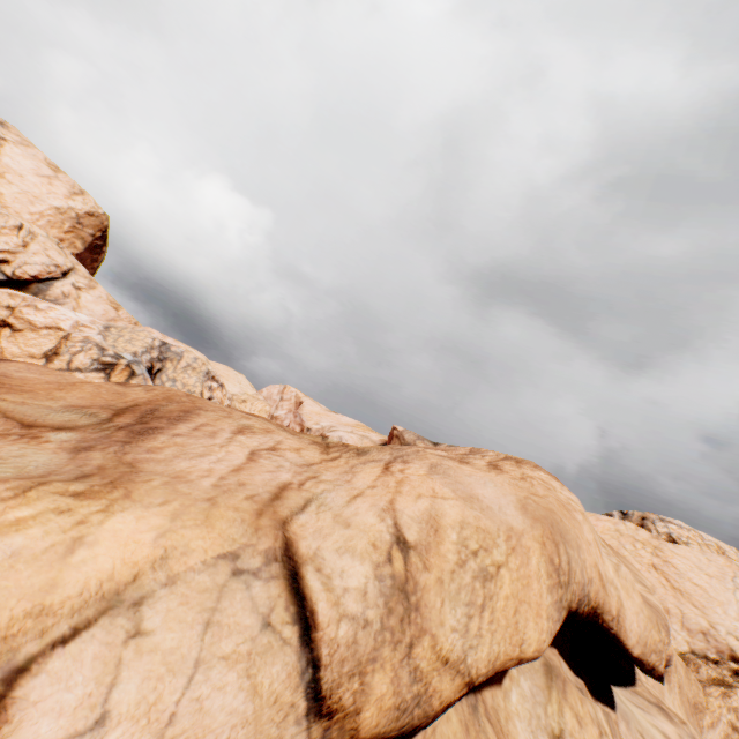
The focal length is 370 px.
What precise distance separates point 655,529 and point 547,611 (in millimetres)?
87588

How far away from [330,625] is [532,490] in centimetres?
479

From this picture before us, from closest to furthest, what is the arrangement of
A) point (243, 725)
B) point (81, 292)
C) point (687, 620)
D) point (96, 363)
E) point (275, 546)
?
point (243, 725) → point (275, 546) → point (687, 620) → point (96, 363) → point (81, 292)

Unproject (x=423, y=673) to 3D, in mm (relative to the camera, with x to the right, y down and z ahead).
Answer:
(563, 3191, 3875)

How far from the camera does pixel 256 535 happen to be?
3.97 meters

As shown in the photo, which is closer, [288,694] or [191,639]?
[191,639]

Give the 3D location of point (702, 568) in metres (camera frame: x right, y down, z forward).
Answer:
(21.92, 13.11, 24.31)

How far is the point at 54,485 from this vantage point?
3.10 meters

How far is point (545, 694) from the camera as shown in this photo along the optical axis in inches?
210

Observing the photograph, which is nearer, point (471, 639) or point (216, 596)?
point (216, 596)

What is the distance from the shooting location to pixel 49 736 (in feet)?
7.61

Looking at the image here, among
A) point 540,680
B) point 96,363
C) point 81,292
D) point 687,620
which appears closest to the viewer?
point 540,680

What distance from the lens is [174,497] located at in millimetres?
3787

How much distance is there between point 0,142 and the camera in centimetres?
5044

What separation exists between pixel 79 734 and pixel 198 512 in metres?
1.66

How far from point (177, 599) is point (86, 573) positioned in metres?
0.74

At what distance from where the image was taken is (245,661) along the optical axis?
3.17 meters

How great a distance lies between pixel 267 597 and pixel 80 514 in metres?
1.81

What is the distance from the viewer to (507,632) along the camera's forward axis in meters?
4.54

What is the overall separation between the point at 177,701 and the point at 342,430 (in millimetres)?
40013

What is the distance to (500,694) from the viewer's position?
16.9 ft

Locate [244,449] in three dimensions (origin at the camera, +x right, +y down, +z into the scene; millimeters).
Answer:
(-1955, 1252, 5766)

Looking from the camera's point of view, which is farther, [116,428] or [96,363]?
[96,363]
